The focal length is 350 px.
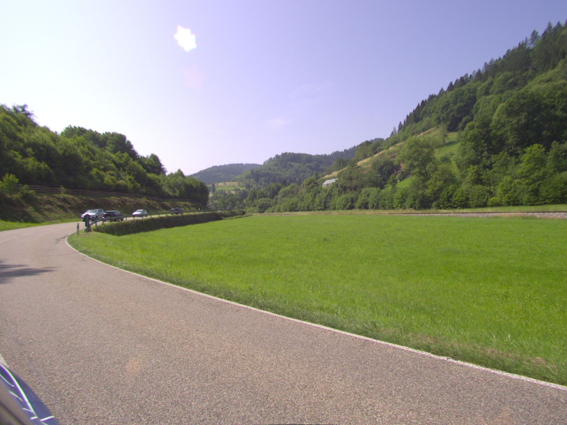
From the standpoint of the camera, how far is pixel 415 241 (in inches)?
990

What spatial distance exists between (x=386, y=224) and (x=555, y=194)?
53.9 m

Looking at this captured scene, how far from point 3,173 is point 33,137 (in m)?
16.2

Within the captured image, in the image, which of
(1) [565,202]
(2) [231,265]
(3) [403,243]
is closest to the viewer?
(2) [231,265]

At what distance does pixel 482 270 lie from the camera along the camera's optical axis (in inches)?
562

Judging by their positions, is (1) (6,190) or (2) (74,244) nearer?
(2) (74,244)

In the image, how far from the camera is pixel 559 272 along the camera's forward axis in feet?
42.6

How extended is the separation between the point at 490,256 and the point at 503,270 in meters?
3.31

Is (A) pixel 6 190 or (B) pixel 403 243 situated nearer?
(B) pixel 403 243

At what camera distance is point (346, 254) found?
21450 millimetres

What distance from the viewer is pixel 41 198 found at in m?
54.0

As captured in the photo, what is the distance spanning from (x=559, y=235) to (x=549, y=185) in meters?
65.6

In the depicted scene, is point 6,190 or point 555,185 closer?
point 6,190

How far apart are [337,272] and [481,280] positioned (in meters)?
5.91

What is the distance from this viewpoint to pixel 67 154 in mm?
70167

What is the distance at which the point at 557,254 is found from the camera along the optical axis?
1629cm

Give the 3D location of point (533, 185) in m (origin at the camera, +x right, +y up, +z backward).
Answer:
(56.36, 5.84, -77.13)

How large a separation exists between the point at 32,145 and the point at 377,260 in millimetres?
71065

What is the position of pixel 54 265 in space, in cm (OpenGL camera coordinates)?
(-709, -159, -1133)

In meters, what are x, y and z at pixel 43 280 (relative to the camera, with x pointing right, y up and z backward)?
(-5.58, -1.54, -8.51)

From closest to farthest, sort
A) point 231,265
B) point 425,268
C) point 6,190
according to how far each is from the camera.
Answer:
point 425,268 → point 231,265 → point 6,190

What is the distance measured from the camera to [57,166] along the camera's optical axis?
67752 mm

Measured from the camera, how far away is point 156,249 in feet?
89.0
